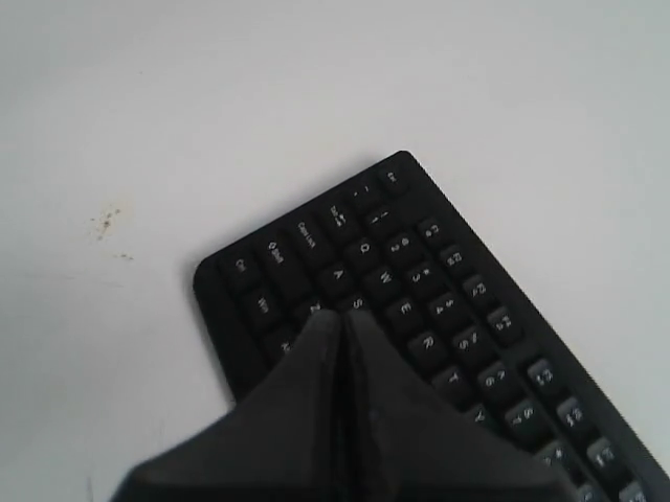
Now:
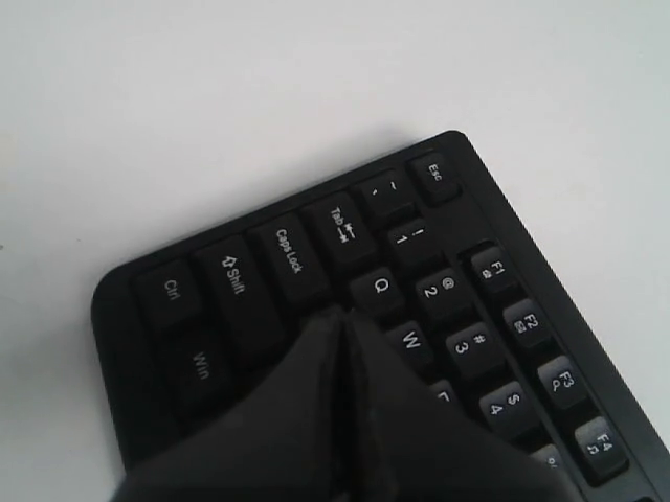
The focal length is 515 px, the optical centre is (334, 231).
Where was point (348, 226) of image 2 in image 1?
[341, 216]
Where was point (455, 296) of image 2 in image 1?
[410, 249]
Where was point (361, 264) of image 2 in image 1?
[351, 237]
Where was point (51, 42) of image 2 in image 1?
[141, 127]
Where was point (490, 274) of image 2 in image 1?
[430, 233]
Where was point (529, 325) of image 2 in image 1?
[457, 261]
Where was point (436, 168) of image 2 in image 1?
[392, 175]
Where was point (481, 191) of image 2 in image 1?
[422, 186]
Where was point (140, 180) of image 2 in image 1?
[210, 206]
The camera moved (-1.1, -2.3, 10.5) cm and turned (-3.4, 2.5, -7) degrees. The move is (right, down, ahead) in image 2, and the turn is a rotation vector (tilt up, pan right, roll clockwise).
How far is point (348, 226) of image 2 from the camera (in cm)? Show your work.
Same point in image 1: (341, 216)
Lens distortion: small
Corrected for the turn = (341, 216) rotated by (3.4, -2.5, 7) degrees = (322, 185)
Disparity in y = 185 - 226 = -41 px
Pixels from centre = 185 - 231 = -46 px
Depth = (focal length * move down - pixels from centre * move ahead) / disparity = (515 * (-2.3) - (-46) * 10.5) / (-41) = (-1184.5 - (-483)) / (-41) = -701.5 / (-41) = 17.1 cm
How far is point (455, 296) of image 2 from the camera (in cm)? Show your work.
Same point in image 1: (410, 249)
Lens distortion: small
Corrected for the turn = (410, 249) rotated by (3.4, -2.5, 7) degrees = (386, 226)
Disparity in y = 226 - 296 = -70 px
Pixels from centre = 226 - 231 = -5 px
Depth = (focal length * move down - pixels from centre * move ahead) / disparity = (515 * (-2.3) - (-5) * 10.5) / (-70) = (-1184.5 - (-52.5)) / (-70) = -1132 / (-70) = 16.2 cm
